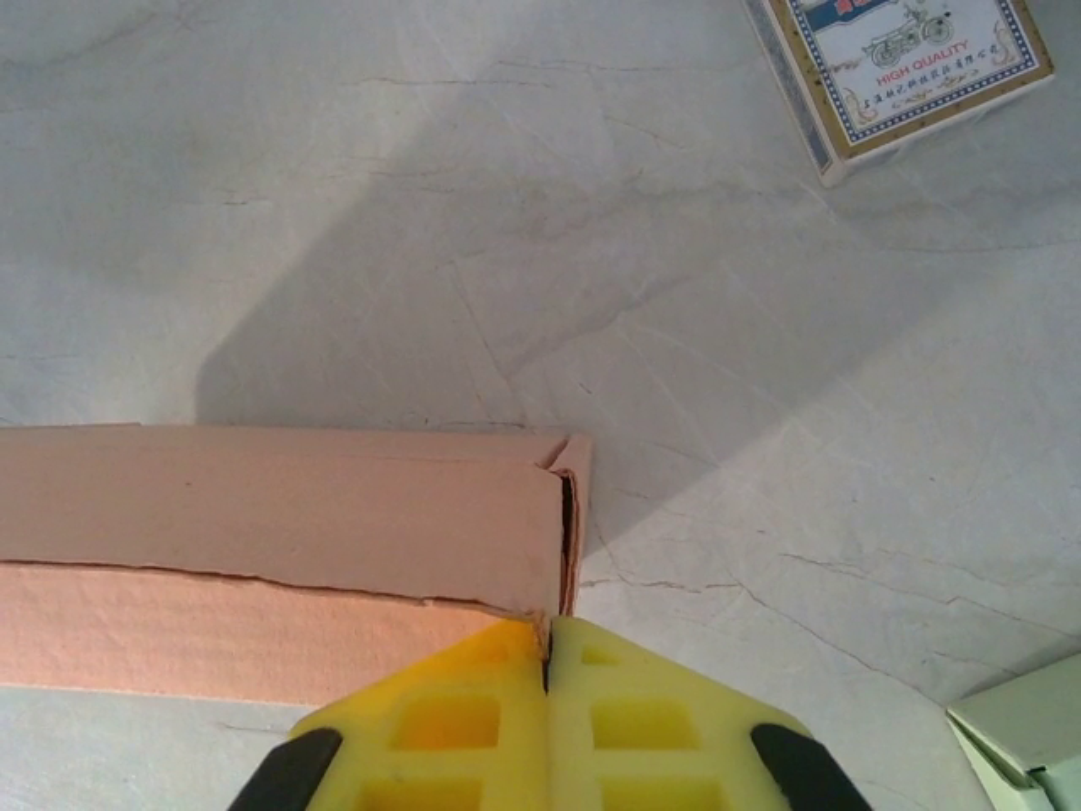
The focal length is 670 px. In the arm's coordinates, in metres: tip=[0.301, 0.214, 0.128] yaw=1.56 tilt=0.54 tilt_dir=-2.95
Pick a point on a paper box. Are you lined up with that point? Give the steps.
Paper box: at (1019, 730)
Where the gripper would land: (585, 544)
Offset right in the image ~ 0.111 m
Offset up in the image ~ -0.043 m
Image right, in the arm's axes = (cos(yaw), sin(yaw)) = (cos(1.56), sin(1.56)) = (0.011, 1.000)
Image up, in the arm's axes = (-sin(yaw), cos(yaw)) = (-1.000, 0.011)
Move = offset right * image right + offset up * image up = 0.111 * (0.011, 1.000) + (-0.043) * (-1.000, 0.011) = (0.044, 0.111) m
Target = tip + move = (0.301, 0.214) + (0.044, 0.111) = (0.345, 0.325) m
Distance to move = sqrt(0.044**2 + 0.111**2) = 0.119 m
Lined up (within 0.02 m)? 0.119 >= 0.02, so no
